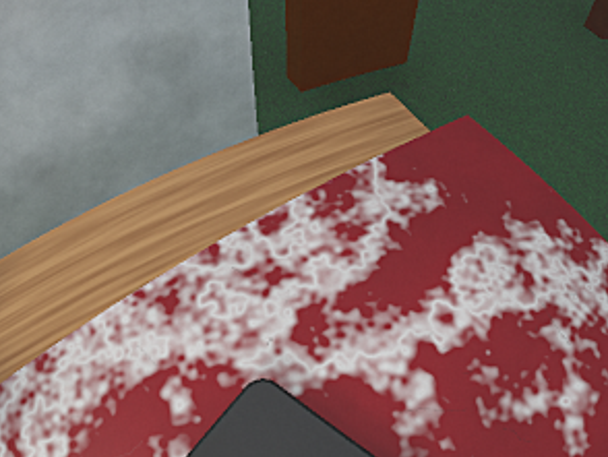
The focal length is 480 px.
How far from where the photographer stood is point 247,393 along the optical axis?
0.20 meters

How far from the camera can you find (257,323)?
0.757 feet

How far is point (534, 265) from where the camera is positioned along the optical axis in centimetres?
25.2

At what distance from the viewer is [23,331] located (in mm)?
229

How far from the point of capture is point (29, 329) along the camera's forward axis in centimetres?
23.0

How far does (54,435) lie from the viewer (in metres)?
0.20

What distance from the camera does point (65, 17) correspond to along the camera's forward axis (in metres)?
0.43

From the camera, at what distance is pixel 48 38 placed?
0.44m
